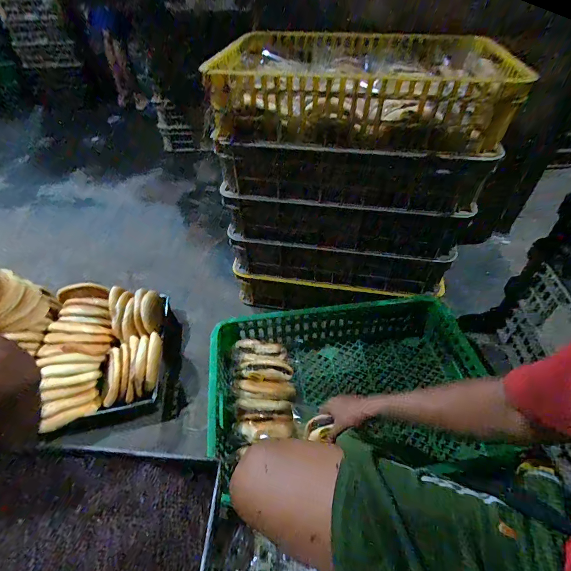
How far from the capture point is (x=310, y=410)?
2.729 feet

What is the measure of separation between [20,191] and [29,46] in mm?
1171

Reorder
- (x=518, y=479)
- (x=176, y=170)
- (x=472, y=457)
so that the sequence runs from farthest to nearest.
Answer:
(x=176, y=170)
(x=472, y=457)
(x=518, y=479)

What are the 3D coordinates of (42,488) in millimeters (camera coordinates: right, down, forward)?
(-342, 286, 473)

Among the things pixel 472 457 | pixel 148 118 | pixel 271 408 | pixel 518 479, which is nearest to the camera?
pixel 518 479

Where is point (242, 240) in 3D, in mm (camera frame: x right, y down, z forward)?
(-118, -123, 912)

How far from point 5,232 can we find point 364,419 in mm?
1791

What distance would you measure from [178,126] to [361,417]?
1.789 metres

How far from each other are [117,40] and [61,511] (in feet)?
6.777

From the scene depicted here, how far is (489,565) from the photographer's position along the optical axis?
35.7cm

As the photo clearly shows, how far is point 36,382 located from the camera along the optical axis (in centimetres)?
49.9

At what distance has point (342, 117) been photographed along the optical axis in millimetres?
678

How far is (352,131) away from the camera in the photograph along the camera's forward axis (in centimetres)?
69.7

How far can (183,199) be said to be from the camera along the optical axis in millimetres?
1474

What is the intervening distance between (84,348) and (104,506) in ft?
1.582

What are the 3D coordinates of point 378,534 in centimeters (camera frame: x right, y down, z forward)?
(10.9, 29.1, 39.3)

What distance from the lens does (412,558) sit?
0.373 meters

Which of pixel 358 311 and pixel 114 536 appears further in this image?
pixel 358 311

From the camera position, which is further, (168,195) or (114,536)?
(168,195)

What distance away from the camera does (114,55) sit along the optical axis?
70.47 inches

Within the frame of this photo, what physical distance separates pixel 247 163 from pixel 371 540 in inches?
27.56

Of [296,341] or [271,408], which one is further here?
[296,341]

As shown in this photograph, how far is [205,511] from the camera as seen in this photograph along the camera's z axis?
46.9 centimetres
